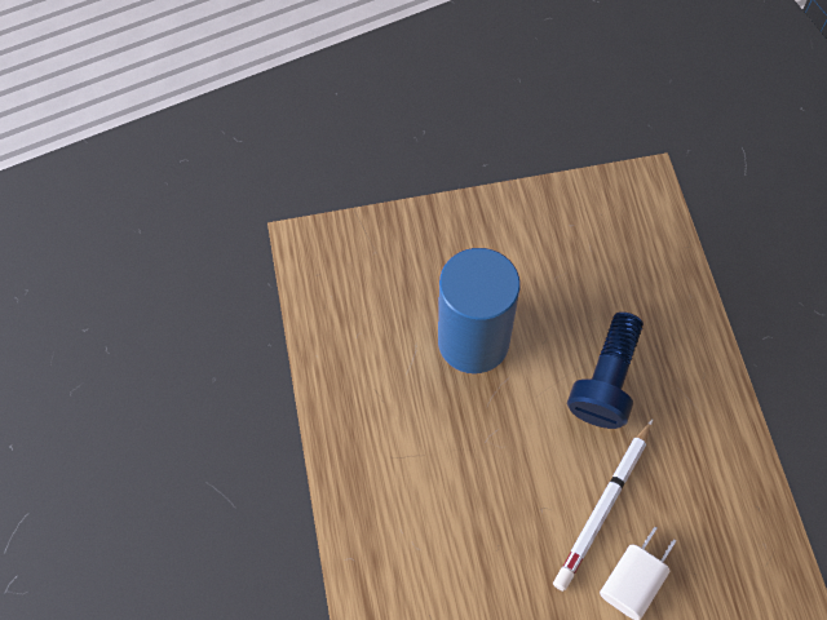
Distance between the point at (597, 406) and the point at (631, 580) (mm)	101
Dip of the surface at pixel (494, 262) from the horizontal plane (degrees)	0
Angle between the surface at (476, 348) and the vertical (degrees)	0
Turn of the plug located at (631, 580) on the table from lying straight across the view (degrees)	54
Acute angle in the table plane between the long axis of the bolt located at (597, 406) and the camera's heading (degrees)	23
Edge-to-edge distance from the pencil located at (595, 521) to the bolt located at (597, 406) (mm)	12
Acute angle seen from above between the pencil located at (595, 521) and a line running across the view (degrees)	58
